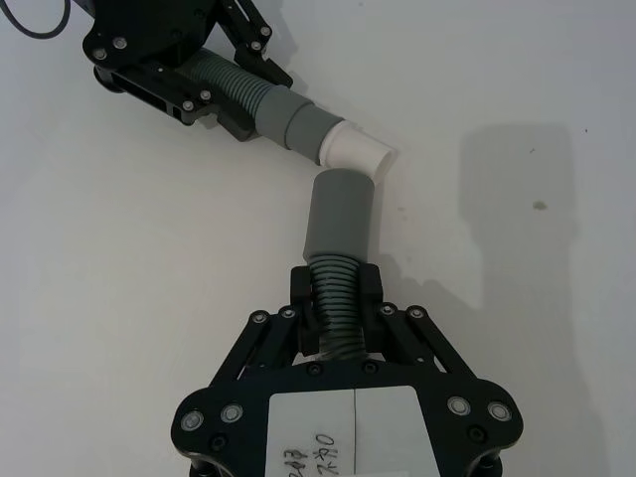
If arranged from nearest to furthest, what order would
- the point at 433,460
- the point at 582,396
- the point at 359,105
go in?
the point at 433,460 → the point at 582,396 → the point at 359,105

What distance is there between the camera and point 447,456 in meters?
0.09

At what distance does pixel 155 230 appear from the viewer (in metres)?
0.19

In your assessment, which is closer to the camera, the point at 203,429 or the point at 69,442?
the point at 203,429

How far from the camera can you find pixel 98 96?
9.09 inches

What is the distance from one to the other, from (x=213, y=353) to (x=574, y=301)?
0.14 metres

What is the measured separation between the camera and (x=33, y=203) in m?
0.22

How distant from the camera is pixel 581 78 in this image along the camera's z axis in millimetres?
164

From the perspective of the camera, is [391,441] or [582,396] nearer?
[391,441]

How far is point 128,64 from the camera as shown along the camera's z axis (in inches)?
6.25

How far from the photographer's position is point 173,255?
18.4 centimetres

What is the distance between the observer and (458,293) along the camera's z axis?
14.9cm

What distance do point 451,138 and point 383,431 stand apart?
12.4 centimetres

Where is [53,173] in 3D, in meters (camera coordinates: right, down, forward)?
(-0.152, -0.037, 0.220)

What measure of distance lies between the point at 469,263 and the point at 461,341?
3.0 centimetres

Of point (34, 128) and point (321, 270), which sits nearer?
point (321, 270)

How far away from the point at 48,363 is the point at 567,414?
21.7 cm

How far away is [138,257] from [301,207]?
0.275ft

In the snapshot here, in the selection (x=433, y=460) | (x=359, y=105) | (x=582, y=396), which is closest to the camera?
(x=433, y=460)

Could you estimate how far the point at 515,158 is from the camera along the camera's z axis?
16.0cm

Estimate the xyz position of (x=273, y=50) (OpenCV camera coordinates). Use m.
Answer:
(-0.025, -0.102, 0.209)

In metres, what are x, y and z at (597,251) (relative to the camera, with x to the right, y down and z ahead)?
(0.102, 0.005, 0.142)

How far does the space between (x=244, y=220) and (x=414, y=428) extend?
0.12 meters
